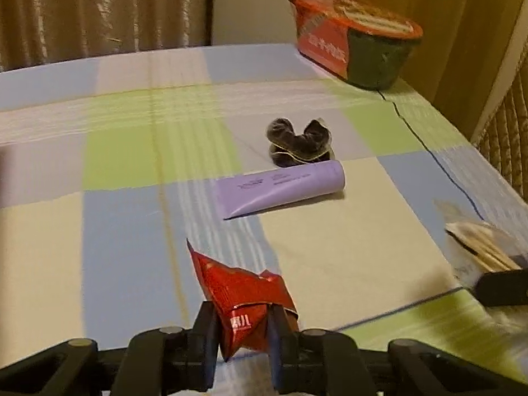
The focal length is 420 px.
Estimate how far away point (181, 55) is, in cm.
55.2
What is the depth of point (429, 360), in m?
0.085
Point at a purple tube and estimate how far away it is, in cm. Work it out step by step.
Location: (251, 192)
Edge pixels: (217, 200), (343, 172)
Size in the image = √((343 - 217)² + (200 - 172)²) = 129 px
Real size ≈ 11.1 cm
Depth = focal length × real size / size in the image = 420 × 11.1 / 129 = 36.1 cm
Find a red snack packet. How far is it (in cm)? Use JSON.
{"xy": [241, 296], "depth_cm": 14.7}
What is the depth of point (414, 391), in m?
0.073
